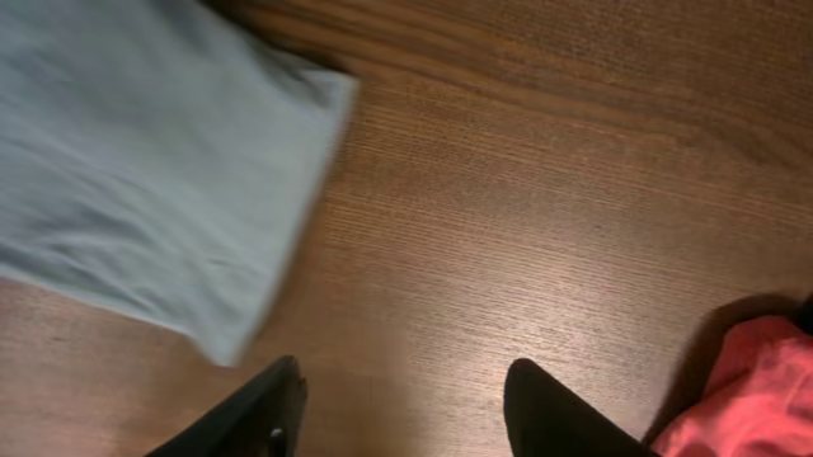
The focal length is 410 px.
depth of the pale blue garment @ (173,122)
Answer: Looking through the camera, the pale blue garment is about 21.4 centimetres away.
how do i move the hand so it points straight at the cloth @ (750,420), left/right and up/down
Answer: In the wrist camera view, aligning the jaws with the cloth @ (750,420) takes a move of 20.6 centimetres to the right and 13.5 centimetres down.
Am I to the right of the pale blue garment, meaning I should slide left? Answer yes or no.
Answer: Yes
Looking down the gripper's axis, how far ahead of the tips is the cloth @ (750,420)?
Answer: Looking down the gripper's axis, the fingertips are behind the cloth @ (750,420) by 10.4 centimetres.
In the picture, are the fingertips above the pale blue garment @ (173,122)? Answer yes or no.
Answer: No.
